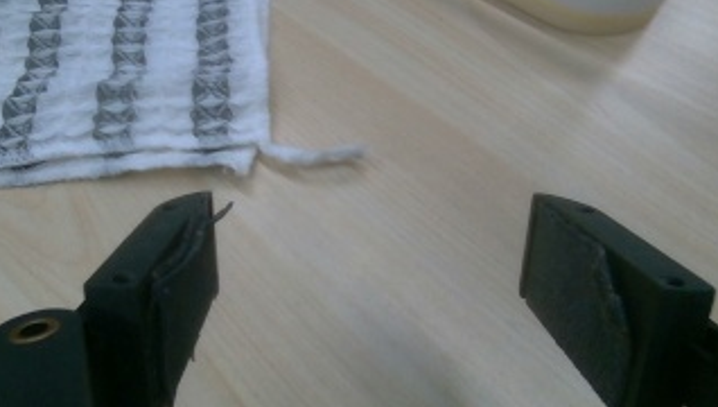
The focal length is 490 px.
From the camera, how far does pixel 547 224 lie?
0.094m

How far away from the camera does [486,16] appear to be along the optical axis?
8.44 inches

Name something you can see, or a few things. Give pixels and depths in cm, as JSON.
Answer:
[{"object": "towel", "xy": [95, 55], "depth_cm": 19.1}]

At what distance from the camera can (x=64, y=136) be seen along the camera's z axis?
16.6 centimetres

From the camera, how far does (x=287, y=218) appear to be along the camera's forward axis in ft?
0.529

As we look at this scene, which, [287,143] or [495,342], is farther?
[287,143]

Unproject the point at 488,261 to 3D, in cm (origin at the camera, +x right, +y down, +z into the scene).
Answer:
(4.0, 1.8, 15.4)

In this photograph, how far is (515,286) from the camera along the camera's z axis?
150 millimetres

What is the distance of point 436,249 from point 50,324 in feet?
0.375

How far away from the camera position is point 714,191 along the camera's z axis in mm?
168

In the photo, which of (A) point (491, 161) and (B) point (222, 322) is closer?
(B) point (222, 322)

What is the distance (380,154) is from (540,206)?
0.085 metres

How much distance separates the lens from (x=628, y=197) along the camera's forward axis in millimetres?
167

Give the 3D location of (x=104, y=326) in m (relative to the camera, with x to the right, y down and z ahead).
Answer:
(-0.034, 0.016, 0.063)

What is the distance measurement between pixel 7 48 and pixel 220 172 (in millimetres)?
113

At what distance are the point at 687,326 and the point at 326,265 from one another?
100mm

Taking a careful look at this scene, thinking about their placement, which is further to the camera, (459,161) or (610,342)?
(459,161)

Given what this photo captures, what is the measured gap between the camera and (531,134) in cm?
18.1
